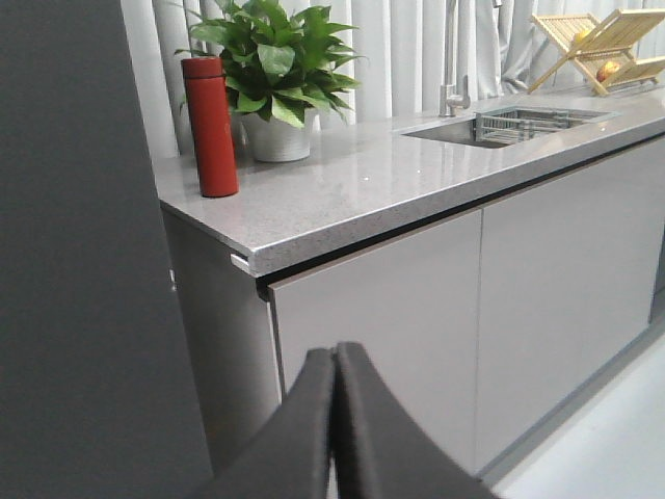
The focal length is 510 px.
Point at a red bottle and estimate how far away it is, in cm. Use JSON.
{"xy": [202, 72], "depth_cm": 80.4}
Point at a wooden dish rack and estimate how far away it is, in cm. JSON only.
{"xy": [613, 36], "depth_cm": 195.6}
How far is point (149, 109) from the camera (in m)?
1.163
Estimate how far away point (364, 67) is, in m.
1.527
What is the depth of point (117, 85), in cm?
51.9
